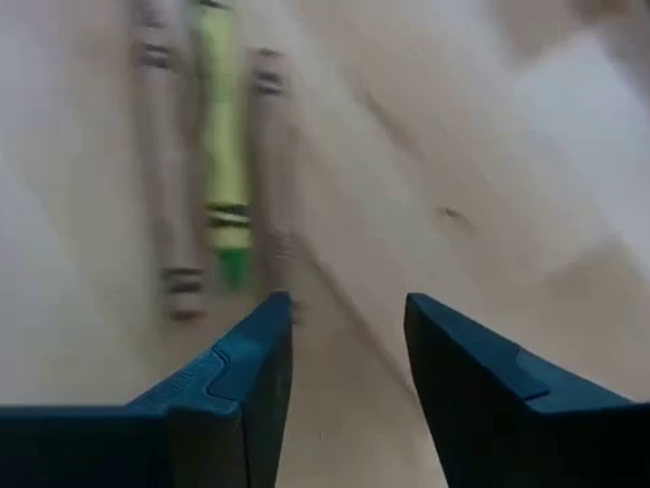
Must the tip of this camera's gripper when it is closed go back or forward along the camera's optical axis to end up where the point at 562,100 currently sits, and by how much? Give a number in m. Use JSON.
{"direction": "forward", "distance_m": 0.020}

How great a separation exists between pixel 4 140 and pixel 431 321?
120mm

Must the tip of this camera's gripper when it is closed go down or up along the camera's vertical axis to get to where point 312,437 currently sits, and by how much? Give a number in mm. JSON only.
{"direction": "down", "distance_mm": 33}

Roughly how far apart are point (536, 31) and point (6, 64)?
152mm

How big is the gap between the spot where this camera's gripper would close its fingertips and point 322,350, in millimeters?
17

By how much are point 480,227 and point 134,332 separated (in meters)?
0.10

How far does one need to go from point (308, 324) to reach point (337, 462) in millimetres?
37

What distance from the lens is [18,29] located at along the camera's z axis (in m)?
0.12

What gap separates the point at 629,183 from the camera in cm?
12.9

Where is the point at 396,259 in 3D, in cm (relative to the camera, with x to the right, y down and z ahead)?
(1.9, 0.4, 12.2)

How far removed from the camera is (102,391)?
0.373 ft

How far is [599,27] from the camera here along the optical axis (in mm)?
132

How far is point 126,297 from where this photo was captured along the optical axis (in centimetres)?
11.6

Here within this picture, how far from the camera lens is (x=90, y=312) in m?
0.12

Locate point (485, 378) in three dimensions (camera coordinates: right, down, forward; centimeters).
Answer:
(2.5, 2.1, 7.0)

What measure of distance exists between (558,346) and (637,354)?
23 mm

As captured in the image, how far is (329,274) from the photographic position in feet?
0.40

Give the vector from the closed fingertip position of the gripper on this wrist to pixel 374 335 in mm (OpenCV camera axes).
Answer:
(5, 6, 11)

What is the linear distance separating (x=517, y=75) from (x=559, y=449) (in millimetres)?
110

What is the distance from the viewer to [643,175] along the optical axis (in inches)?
5.10

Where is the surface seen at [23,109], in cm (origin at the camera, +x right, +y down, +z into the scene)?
(-8.2, -3.7, 11.8)

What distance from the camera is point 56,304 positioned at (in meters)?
0.12
